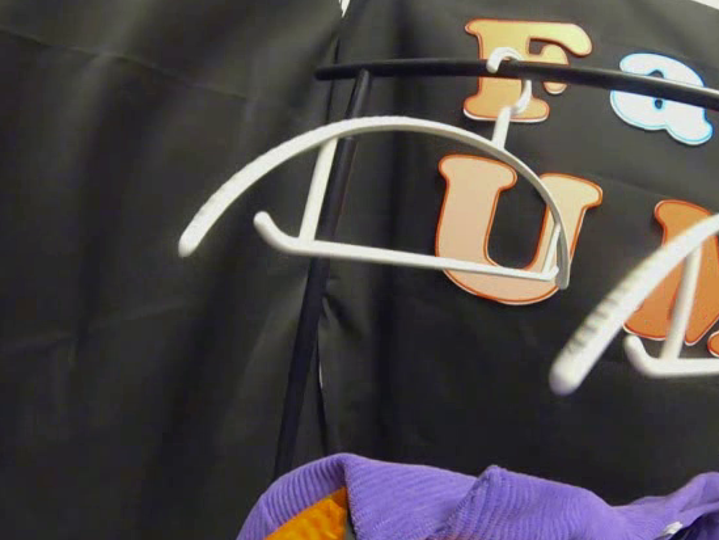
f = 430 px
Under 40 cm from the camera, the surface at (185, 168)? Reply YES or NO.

NO.

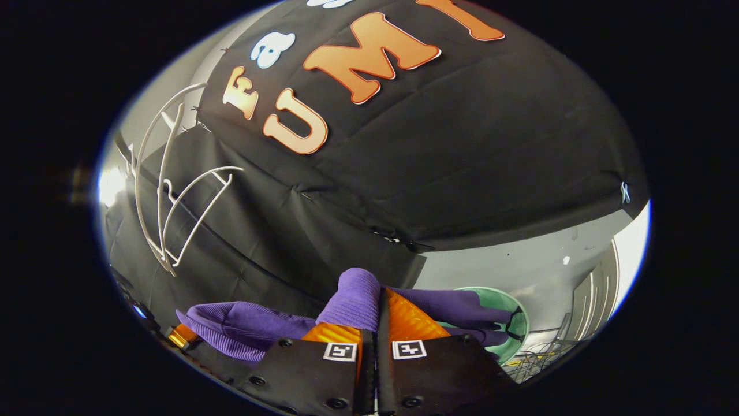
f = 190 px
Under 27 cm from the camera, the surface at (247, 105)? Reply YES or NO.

NO.

